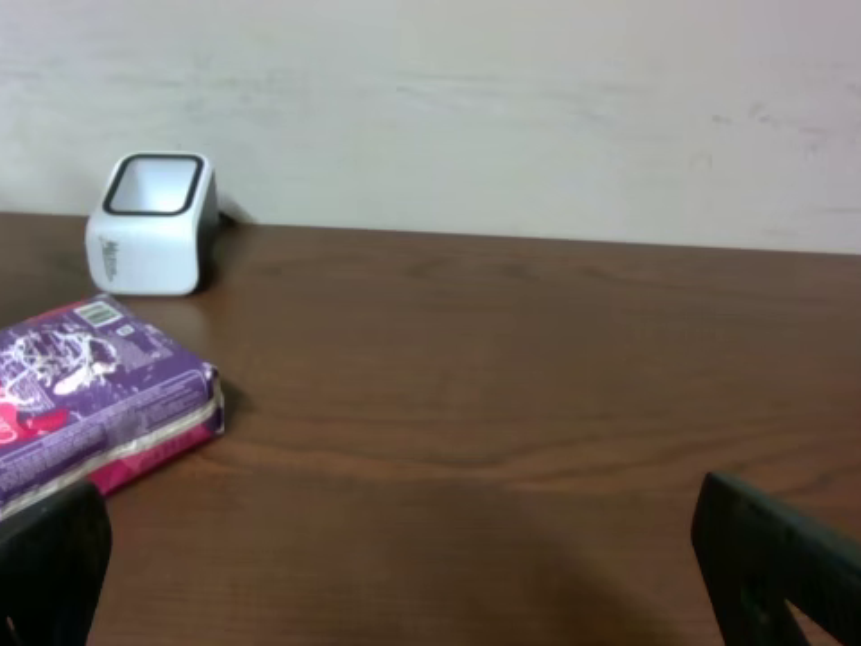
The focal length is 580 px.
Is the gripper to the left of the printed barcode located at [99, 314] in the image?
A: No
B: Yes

A

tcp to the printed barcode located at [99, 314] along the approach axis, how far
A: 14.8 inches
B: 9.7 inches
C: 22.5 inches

B

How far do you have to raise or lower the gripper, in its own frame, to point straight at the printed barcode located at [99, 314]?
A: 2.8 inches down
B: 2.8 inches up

A

